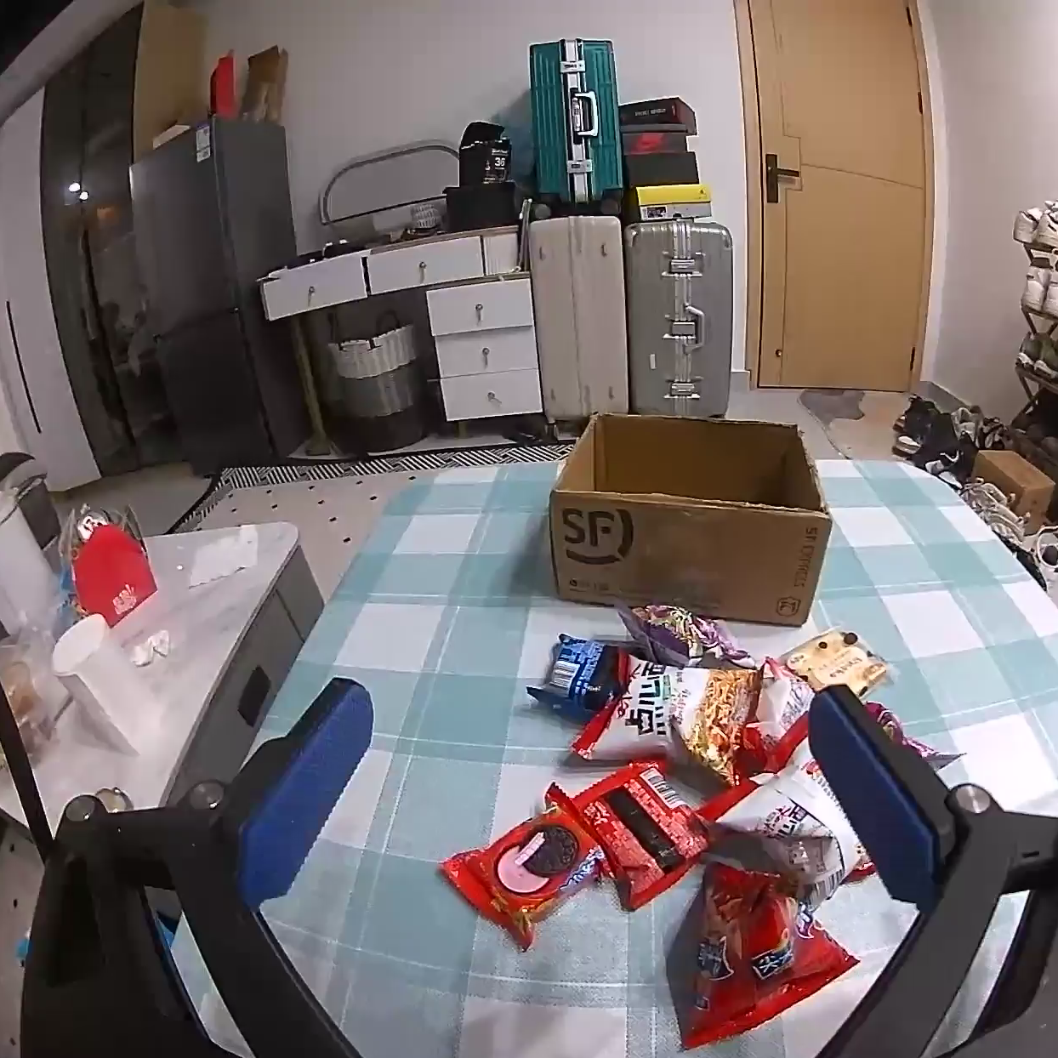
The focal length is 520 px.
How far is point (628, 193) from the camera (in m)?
1.756
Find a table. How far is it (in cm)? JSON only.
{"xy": [452, 543], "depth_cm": 57.8}
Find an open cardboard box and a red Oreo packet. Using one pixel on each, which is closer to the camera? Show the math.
Open cardboard box: pixel (689, 519), depth ≈ 41.1 cm
Red Oreo packet: pixel (518, 866), depth ≈ 24.8 cm
Comparison: 24.8 < 41.1
Answer: red Oreo packet
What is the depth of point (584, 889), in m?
0.257
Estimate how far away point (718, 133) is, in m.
1.928
